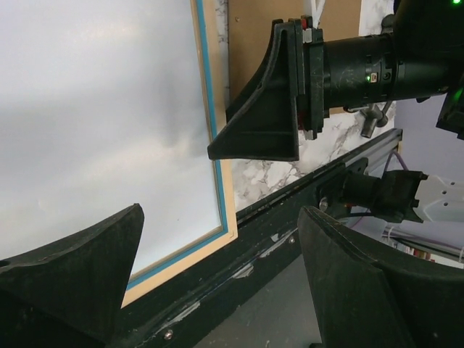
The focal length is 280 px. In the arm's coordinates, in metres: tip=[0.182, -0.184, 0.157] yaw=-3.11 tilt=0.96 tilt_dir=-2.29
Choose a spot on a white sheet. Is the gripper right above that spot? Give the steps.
White sheet: at (80, 108)
Spot straight below the gripper: (113, 171)
Gap right in the picture ≈ -0.021 m
Gap up in the picture ≈ 0.054 m
Picture right, in the arm's axes = (cos(yaw), sin(yaw)) = (cos(-3.11), sin(-3.11)) = (-1.000, -0.032)
Picture up, in the arm's axes = (-sin(yaw), cos(yaw)) = (0.032, -1.000)
Move = gap right * picture right + gap up * picture up = -0.021 * (-1.000, -0.032) + 0.054 * (0.032, -1.000) = (0.023, -0.053) m
New position = tip + move = (0.182, -0.184) + (0.023, -0.053) = (0.205, -0.237) m
Distance to move = sqrt(0.023^2 + (-0.053)^2) = 0.058 m
Lined up (within 0.02 m)? 0.058 >= 0.02, so no
